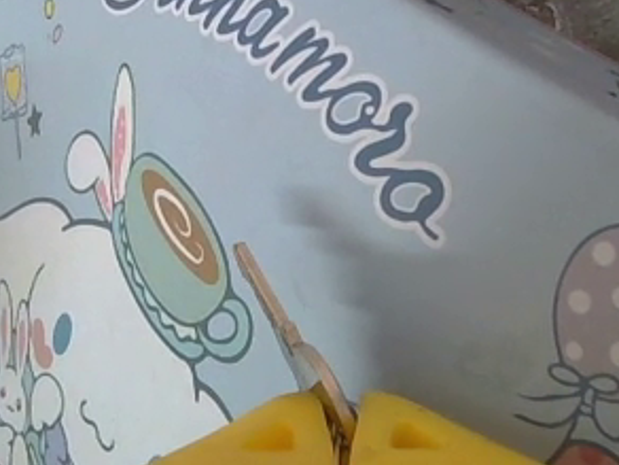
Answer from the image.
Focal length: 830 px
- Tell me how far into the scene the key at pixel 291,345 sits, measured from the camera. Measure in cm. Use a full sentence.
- The z-distance from the camera to the key at pixel 291,345 is 11.0cm.
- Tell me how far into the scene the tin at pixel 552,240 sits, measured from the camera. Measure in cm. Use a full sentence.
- The z-distance from the camera to the tin at pixel 552,240 is 8.9cm.
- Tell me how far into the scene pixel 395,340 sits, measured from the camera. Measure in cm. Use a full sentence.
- The z-distance from the camera to pixel 395,340 is 10.1cm.
